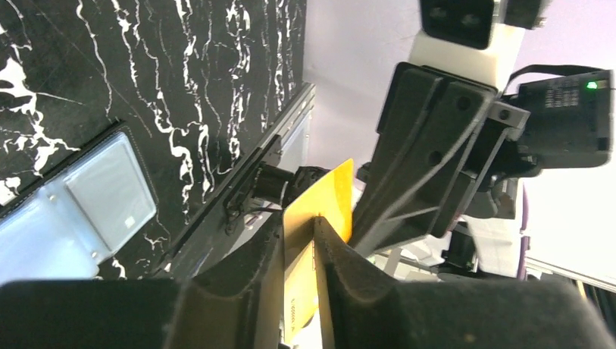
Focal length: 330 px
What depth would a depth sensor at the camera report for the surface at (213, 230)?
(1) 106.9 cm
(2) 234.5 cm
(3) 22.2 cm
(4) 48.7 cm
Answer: (4) 48.7 cm
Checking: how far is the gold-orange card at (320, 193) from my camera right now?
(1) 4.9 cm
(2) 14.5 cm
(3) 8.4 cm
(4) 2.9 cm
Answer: (2) 14.5 cm
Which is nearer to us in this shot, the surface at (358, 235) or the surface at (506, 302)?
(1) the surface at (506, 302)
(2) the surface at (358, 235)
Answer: (1) the surface at (506, 302)
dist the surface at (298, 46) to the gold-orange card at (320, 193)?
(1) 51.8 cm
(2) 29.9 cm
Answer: (1) 51.8 cm
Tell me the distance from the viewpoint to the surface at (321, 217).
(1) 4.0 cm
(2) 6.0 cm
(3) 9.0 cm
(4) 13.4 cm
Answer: (4) 13.4 cm
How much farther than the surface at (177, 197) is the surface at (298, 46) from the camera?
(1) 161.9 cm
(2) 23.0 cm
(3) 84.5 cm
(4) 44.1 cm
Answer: (2) 23.0 cm
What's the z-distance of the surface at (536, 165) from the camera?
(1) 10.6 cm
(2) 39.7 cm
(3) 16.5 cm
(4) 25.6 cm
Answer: (4) 25.6 cm
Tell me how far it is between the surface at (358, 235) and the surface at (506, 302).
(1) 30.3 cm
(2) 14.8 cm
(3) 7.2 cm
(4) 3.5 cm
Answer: (2) 14.8 cm
